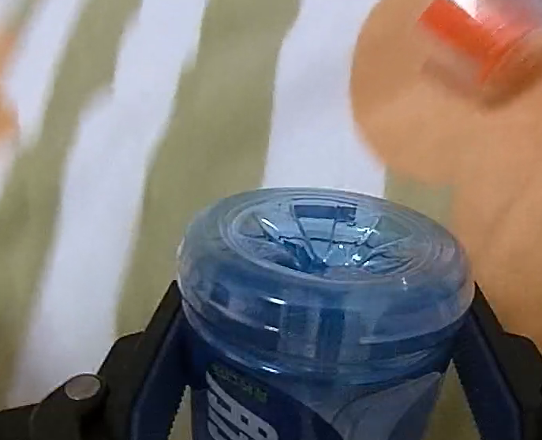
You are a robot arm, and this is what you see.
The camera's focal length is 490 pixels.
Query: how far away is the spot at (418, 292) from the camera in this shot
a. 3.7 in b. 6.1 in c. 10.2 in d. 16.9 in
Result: a. 3.7 in
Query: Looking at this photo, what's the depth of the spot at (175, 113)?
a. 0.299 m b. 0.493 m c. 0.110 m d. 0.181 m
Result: a. 0.299 m
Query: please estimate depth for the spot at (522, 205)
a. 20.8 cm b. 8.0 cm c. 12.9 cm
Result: a. 20.8 cm
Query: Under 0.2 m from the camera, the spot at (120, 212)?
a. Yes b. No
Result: b. No
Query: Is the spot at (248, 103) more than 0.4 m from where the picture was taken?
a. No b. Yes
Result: a. No
